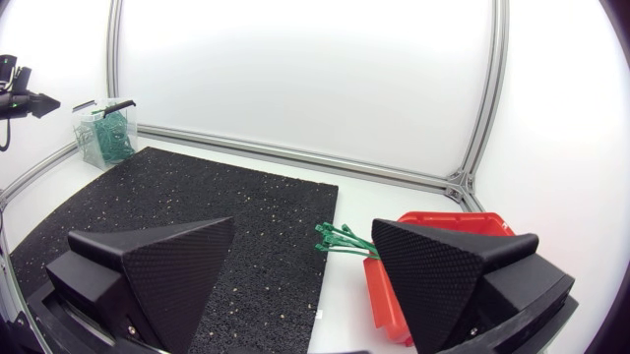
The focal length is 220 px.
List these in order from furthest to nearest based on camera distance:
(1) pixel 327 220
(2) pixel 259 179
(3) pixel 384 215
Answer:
1. (2) pixel 259 179
2. (3) pixel 384 215
3. (1) pixel 327 220

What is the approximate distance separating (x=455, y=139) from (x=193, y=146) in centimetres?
79.2

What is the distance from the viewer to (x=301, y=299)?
254 mm

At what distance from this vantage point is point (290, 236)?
35.9 cm

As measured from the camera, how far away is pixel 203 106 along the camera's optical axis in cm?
64.2

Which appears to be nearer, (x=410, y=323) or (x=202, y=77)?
(x=410, y=323)

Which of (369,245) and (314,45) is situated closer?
(369,245)

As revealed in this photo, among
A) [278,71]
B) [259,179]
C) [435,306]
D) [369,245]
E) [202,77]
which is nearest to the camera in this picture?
[435,306]

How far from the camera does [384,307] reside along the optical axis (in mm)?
200

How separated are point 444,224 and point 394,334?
0.550 feet

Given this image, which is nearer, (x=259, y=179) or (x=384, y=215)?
(x=384, y=215)

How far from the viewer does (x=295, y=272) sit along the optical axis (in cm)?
29.3

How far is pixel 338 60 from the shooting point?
51.4cm

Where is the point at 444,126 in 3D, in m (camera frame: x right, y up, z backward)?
(0.378, 0.108, -0.521)

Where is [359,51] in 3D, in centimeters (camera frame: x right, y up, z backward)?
(13.4, 28.5, -49.4)

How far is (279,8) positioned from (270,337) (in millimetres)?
672

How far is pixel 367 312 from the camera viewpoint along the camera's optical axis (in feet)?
0.819

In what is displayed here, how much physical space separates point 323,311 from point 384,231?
0.228m

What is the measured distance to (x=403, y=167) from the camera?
1.956 ft

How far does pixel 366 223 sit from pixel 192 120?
2.032 feet

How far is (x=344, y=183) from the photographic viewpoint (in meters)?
0.559

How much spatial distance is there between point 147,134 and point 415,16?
0.949 metres

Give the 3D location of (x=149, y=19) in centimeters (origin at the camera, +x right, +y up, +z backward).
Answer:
(-57.3, 53.8, -53.1)
